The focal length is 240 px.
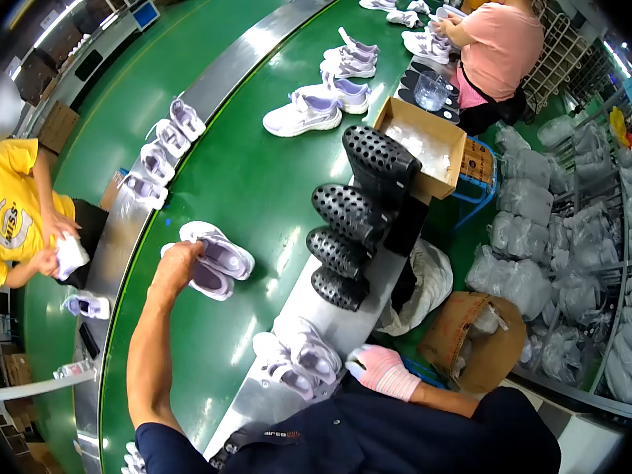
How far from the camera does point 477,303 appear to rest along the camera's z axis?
90.1 centimetres

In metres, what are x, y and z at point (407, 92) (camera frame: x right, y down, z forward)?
(0.296, -0.466, 0.640)

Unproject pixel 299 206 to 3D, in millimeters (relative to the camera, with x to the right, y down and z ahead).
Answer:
(-51, -94, 733)

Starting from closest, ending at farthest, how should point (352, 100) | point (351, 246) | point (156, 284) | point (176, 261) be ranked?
point (156, 284) < point (176, 261) < point (351, 246) < point (352, 100)

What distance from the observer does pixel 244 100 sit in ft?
2.622

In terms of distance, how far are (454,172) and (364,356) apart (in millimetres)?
526

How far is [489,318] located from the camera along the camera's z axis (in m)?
0.968

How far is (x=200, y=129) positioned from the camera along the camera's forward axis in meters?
0.709

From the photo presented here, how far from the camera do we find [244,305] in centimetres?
70.0

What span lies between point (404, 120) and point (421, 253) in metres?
0.698

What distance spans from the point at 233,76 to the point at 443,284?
1.407 meters

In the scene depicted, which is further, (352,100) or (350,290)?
(352,100)

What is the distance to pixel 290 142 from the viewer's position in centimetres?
73.8

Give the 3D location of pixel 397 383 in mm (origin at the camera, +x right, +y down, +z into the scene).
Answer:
(148, 262, 359)

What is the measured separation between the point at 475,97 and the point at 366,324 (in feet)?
2.948

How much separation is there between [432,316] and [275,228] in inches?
44.20

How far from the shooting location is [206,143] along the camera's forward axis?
2.509 feet

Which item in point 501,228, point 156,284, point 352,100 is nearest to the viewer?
point 156,284

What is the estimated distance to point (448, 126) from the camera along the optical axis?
597 mm

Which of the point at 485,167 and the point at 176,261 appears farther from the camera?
the point at 485,167

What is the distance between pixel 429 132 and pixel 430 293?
78.0 cm

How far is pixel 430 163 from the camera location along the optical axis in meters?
0.647
